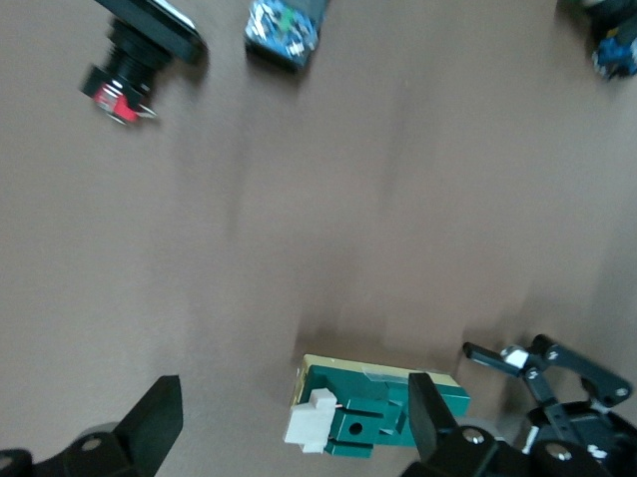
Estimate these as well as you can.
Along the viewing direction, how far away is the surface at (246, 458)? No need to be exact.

27 centimeters

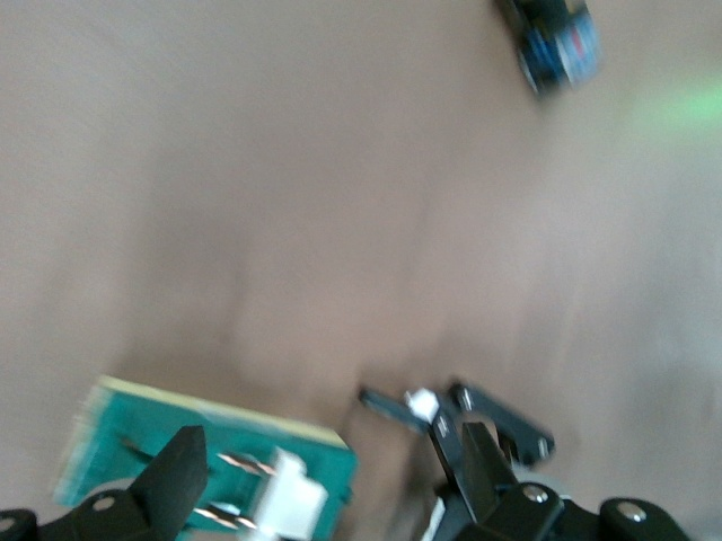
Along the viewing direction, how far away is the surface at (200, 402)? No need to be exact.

20 centimeters

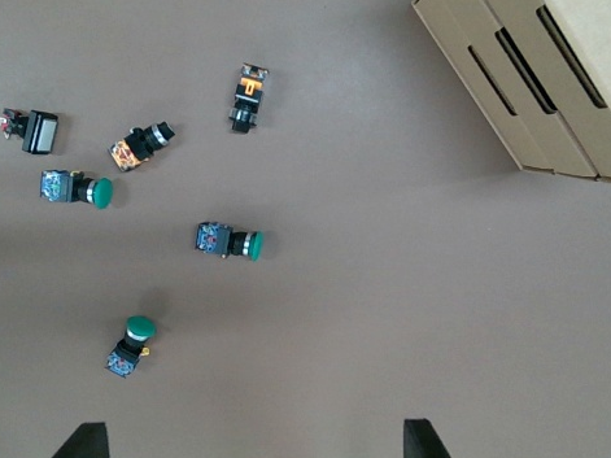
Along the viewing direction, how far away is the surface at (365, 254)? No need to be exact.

65 centimeters

